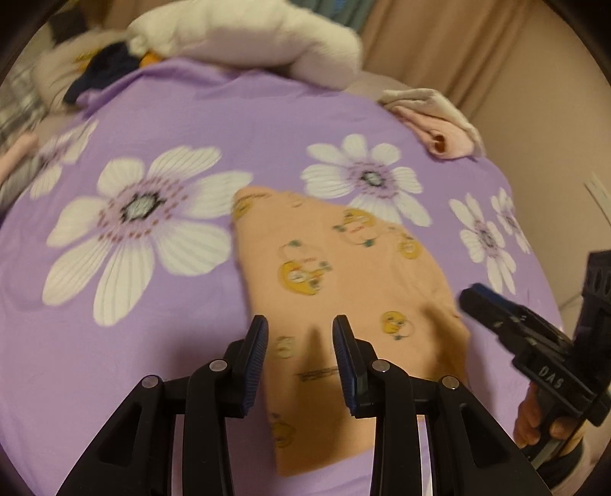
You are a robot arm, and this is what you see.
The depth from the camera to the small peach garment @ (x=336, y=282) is 7.1 inches.
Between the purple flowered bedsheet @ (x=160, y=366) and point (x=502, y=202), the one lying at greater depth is point (x=502, y=202).
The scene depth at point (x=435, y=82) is 35.2 inches.
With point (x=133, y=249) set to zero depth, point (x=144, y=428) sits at -5.3 inches.
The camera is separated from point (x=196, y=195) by 9.2 inches.
